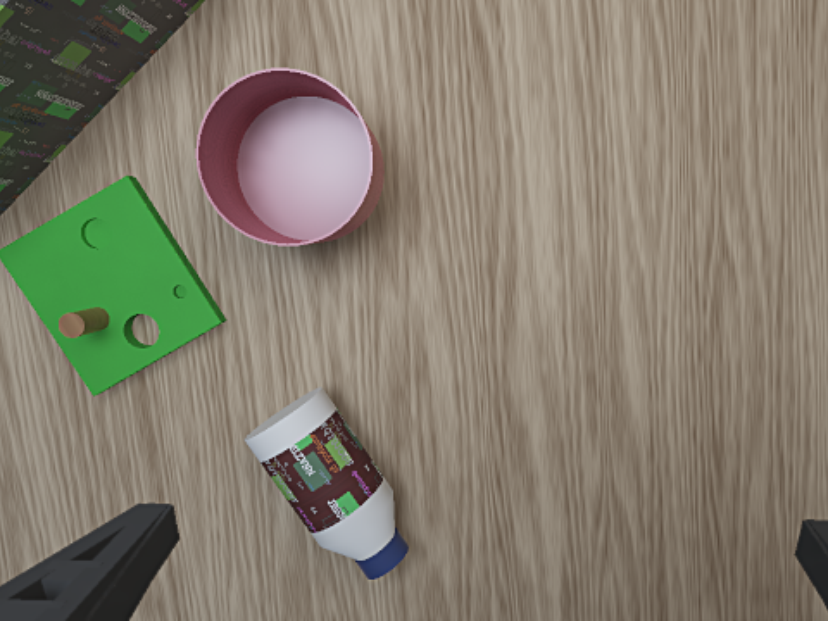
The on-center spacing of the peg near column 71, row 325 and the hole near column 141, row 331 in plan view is 1.0 inches.
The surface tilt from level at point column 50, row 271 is 0°.
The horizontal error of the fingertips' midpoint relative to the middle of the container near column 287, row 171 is 4.6 inches.
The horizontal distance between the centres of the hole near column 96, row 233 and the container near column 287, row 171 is 5.0 inches.
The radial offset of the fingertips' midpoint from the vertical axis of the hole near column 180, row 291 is 6.4 inches.
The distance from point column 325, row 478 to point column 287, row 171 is 6.9 inches.
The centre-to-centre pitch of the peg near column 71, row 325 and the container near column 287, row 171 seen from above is 6.0 inches.
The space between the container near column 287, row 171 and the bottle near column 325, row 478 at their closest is 3.3 inches.
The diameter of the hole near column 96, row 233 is 0.7 inches.
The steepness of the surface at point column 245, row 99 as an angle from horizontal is 90°.
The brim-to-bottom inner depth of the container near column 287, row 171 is 2.2 inches.
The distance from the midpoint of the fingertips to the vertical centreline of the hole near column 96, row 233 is 8.3 inches.
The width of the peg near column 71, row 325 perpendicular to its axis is 0.5 inches.
